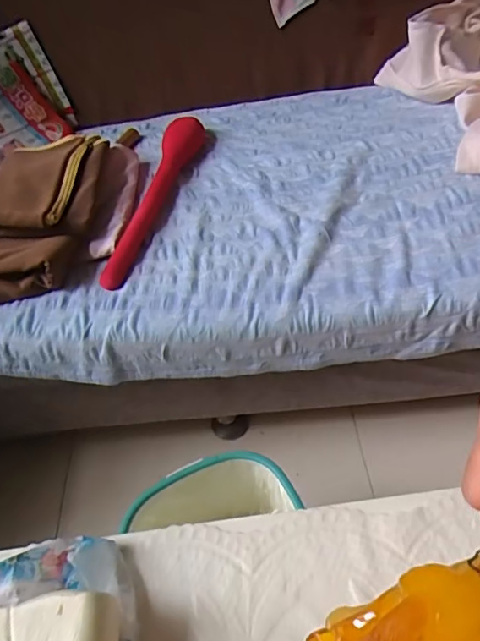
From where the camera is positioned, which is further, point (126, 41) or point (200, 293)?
point (126, 41)

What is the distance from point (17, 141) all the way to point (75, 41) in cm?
47.6

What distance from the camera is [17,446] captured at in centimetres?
96.7

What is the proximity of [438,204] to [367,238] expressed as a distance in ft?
0.478

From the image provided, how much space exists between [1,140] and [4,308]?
521 mm

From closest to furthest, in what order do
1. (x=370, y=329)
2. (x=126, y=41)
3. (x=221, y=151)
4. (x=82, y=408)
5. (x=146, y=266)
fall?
1. (x=370, y=329)
2. (x=146, y=266)
3. (x=82, y=408)
4. (x=221, y=151)
5. (x=126, y=41)

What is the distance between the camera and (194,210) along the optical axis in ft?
3.134

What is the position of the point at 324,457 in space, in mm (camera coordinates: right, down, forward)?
(167, 270, 998)

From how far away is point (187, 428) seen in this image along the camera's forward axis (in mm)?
1048

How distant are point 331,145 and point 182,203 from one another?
1.077 ft

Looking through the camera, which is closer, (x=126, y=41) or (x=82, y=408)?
(x=82, y=408)

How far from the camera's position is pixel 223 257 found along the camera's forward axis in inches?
33.35

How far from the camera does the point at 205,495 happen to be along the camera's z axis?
0.797 m

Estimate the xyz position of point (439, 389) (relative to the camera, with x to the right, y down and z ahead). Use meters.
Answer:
(0.366, 0.127, 0.934)

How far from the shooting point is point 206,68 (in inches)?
55.20

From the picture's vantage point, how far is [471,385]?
0.926 metres

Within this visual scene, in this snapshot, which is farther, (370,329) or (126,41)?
(126,41)

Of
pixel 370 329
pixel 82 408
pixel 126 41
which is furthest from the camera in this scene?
pixel 126 41

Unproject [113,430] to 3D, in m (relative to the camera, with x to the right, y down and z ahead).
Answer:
(-0.253, 0.219, 1.020)

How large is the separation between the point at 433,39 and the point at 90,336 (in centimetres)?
89.5

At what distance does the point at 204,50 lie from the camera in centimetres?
136.8

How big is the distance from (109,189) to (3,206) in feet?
0.657

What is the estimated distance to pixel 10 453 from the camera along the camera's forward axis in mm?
959
